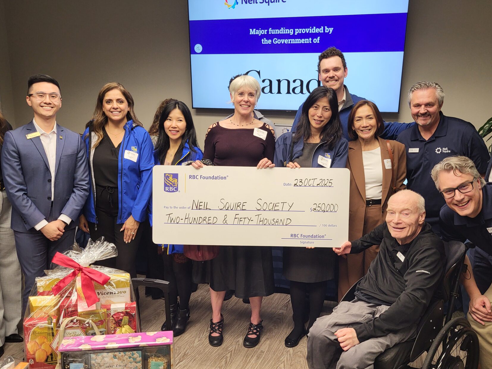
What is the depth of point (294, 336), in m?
2.971
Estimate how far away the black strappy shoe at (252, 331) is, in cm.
313.7
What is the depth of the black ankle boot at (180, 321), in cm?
324.7
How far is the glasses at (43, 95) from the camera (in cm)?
262.7
